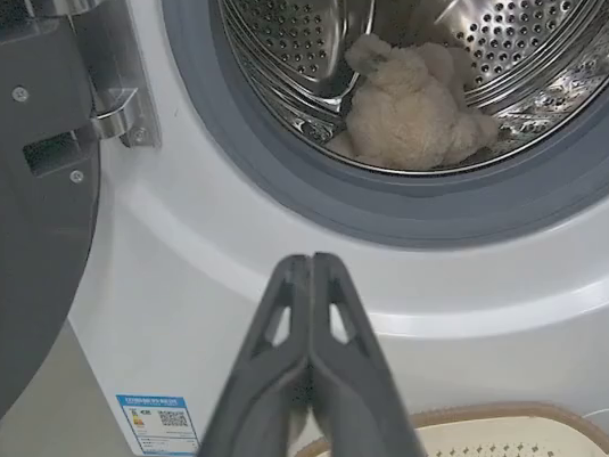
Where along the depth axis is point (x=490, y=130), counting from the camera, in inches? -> 24.2
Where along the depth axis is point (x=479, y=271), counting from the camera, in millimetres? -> 427
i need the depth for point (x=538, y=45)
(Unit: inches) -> 26.8
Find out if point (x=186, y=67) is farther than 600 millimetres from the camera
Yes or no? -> No
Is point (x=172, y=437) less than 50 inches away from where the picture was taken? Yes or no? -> Yes
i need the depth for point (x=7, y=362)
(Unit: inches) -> 14.0
